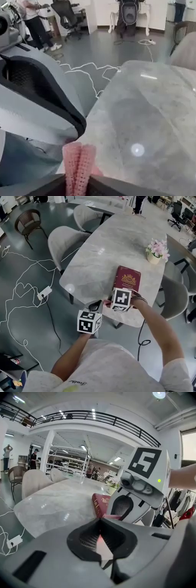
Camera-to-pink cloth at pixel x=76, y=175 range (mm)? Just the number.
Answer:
77
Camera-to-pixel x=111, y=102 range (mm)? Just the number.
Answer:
242
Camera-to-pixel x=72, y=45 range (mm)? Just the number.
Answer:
2531
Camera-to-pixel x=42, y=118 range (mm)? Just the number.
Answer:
66
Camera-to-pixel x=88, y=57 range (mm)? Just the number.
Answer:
2010
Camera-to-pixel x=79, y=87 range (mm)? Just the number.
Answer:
1448
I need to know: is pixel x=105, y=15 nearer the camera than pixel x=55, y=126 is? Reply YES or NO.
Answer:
NO
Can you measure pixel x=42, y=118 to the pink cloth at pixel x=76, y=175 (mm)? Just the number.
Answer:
54
